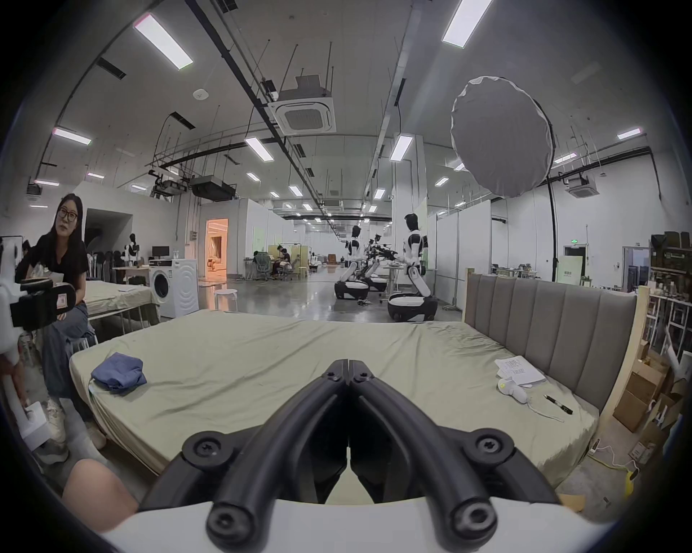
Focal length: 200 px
Which is the more faraway one, point 199,323 or point 413,274?
Answer: point 413,274
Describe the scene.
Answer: A black gripper points out over a bed with a pale green sheet and a grey padded headboard, with a folded blue cloth and some papers on it. A woman with glasses sits on the left near a white washing machine. Behind the bed is a large, brightly lit indoor space with several black-and-white robots.
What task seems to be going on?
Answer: Possibly folding or handling cloth
So is point 269,181 further from the camera than 10 m, would you say? Return a boolean.
Answer: false
Of point 277,384 and point 297,133, which has the smaller depth?
Answer: point 277,384
Camera distance of the washing machine at 175,287 in m? Roughly is fine.
Answer: about 2.2 m
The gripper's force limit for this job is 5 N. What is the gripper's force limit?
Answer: The gripper's force limit is 5 N.
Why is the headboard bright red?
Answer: The headboard isn't red; it is grey.
